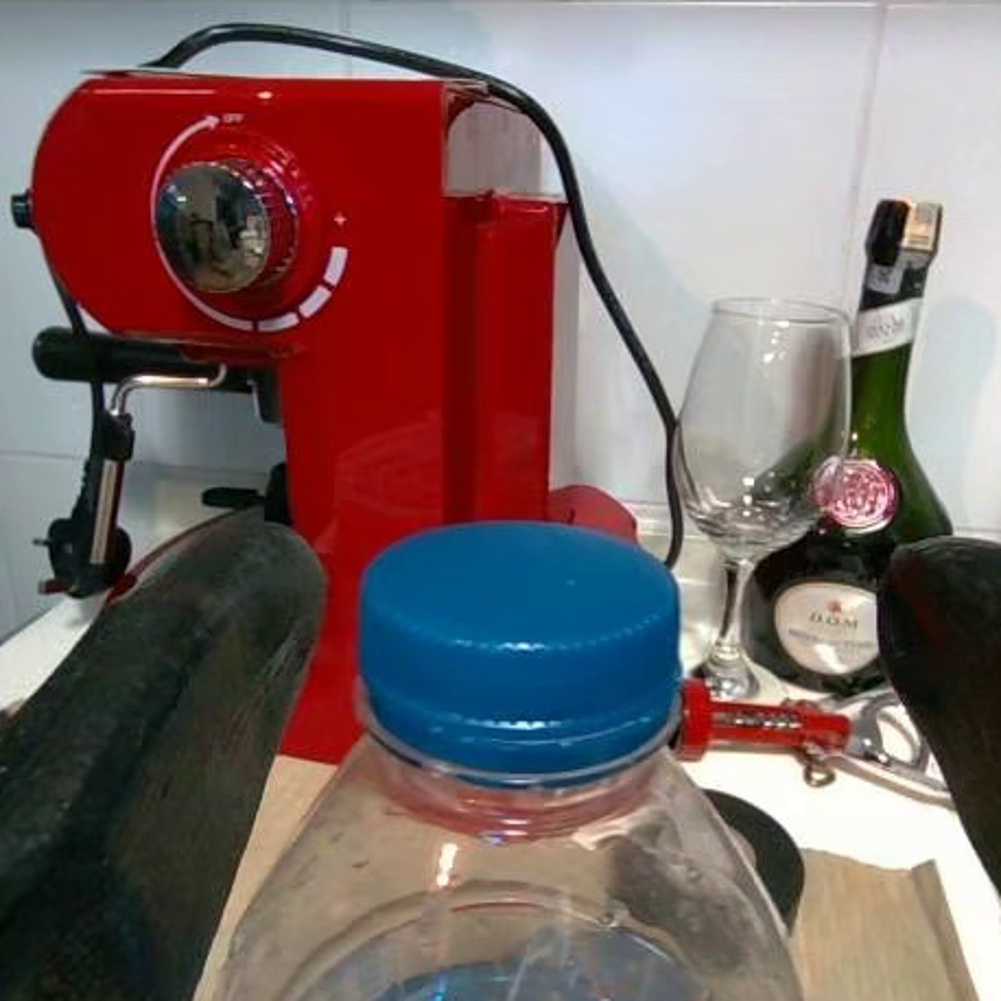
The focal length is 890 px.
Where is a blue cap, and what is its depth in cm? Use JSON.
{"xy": [519, 641], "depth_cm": 8.2}
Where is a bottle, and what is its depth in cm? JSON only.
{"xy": [811, 608], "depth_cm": 41.0}
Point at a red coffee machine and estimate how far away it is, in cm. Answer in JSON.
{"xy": [331, 248], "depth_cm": 31.3}
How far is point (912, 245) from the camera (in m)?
0.408
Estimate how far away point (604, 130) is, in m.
0.483
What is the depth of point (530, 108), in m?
0.390
